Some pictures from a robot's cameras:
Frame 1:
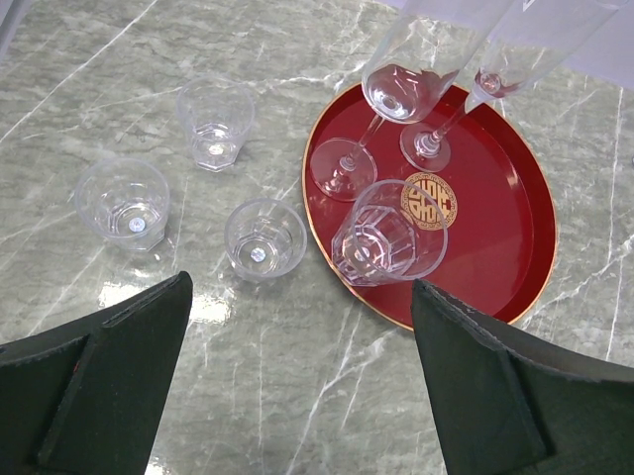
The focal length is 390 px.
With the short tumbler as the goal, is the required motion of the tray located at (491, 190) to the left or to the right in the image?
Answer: left
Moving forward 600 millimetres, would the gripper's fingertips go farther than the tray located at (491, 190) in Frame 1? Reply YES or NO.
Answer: YES
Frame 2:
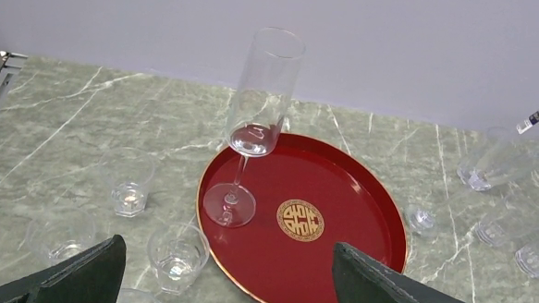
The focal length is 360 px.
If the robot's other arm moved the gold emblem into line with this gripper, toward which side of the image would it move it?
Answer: left
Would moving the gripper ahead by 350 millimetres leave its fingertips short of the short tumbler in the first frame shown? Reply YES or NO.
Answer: NO
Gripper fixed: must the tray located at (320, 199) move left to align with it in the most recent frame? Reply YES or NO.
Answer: YES
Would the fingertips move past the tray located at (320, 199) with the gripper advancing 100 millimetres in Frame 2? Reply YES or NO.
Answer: NO
